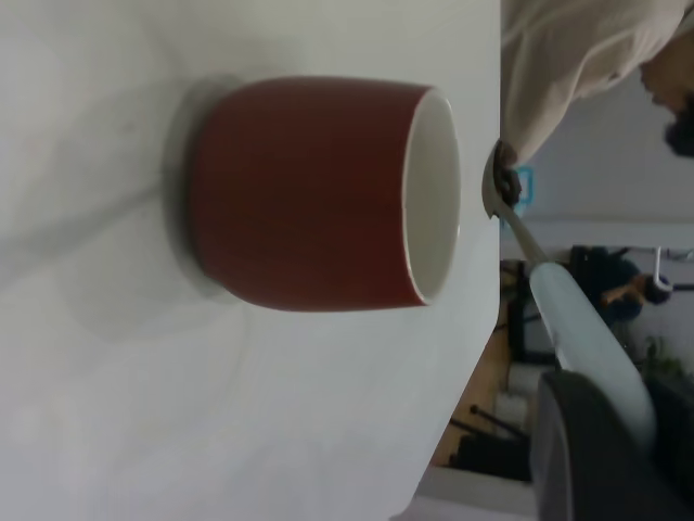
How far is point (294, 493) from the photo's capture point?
356mm

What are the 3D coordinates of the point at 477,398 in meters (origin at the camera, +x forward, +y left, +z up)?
(3.621, -0.669, -0.711)

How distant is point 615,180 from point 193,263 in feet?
4.451

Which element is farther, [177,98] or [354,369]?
[354,369]

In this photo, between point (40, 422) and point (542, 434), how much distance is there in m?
0.148

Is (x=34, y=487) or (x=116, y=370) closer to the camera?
(x=34, y=487)

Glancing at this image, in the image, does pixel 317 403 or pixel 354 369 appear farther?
pixel 354 369

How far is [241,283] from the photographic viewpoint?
0.246 metres

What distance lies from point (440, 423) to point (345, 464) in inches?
8.99

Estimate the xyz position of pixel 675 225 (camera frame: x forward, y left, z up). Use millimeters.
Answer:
(1451, -693, 93)

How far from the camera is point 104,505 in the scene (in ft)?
0.738

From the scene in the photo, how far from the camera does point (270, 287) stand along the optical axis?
241 mm

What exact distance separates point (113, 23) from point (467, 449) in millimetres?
3171

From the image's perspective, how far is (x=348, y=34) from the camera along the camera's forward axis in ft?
1.244

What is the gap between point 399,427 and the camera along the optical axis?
1.686ft

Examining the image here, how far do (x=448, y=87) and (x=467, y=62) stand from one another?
0.074 m

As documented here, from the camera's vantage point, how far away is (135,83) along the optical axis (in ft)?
0.735

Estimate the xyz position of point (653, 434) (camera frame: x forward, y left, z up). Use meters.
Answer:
(0.117, -0.052, -0.029)

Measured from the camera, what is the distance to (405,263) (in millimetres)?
221

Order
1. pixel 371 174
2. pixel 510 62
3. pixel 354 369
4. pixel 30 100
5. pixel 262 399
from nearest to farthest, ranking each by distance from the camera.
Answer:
1. pixel 30 100
2. pixel 371 174
3. pixel 262 399
4. pixel 354 369
5. pixel 510 62

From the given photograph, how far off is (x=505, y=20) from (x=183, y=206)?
0.736m

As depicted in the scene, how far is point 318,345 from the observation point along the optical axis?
1.200ft

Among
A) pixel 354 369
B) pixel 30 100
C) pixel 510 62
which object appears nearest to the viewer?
pixel 30 100
